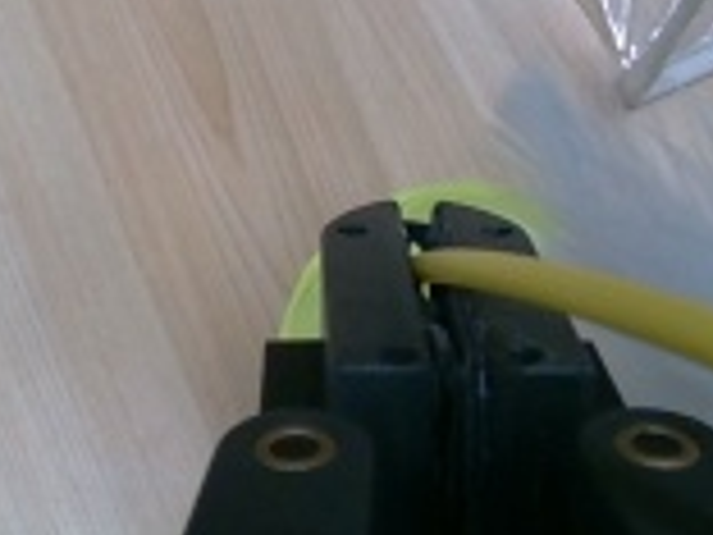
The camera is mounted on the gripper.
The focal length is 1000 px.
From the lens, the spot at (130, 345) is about 28 cm away.
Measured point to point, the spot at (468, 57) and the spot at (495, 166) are 3 cm apart.
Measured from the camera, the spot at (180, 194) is 29 cm away.
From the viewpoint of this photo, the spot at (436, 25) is 30 cm away.
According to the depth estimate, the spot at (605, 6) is 31 cm from the camera.
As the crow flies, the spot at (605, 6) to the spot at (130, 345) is 18 cm.
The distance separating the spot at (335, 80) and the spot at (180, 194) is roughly 6 cm.
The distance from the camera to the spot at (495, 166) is 30 cm.
